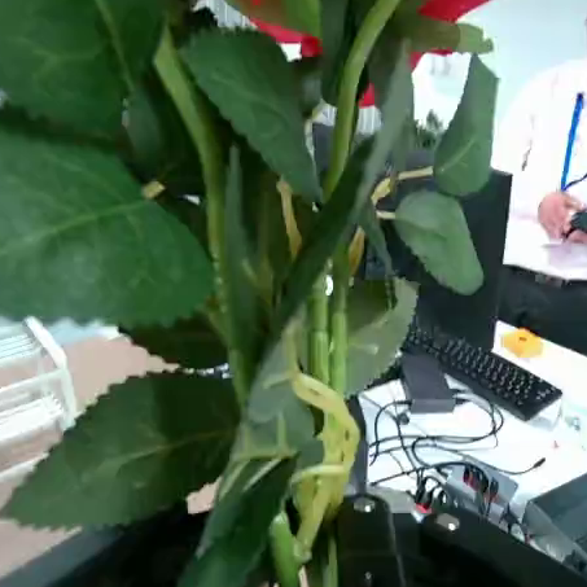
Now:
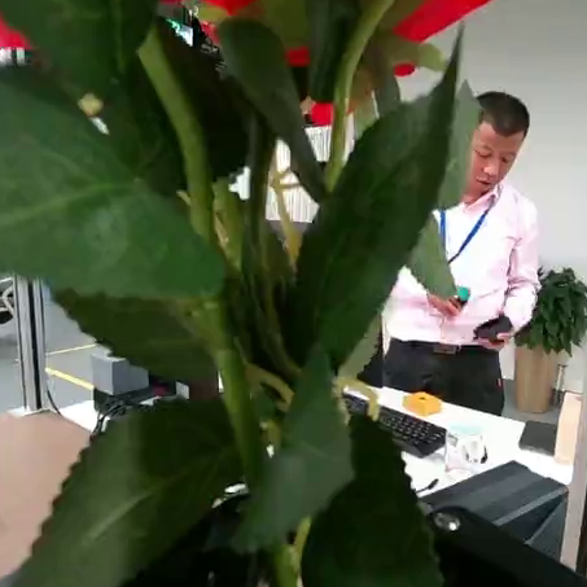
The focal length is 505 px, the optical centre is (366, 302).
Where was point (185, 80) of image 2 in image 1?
moved
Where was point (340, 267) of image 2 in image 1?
moved
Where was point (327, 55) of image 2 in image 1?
moved
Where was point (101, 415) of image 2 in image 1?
hidden
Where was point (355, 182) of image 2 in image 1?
moved
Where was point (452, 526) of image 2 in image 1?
on the gripper
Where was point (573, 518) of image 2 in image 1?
out of view
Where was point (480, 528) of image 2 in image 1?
on the gripper
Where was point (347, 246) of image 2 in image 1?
moved
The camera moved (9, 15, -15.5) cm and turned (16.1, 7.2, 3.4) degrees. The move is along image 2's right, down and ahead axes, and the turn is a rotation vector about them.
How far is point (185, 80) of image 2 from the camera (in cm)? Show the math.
Match in image 1: it moved, so can't triangulate
Depth by eye ≈ 7.8 cm
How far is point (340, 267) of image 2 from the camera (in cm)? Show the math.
Match in image 1: it moved, so can't triangulate
Depth by eye ≈ 7.7 cm
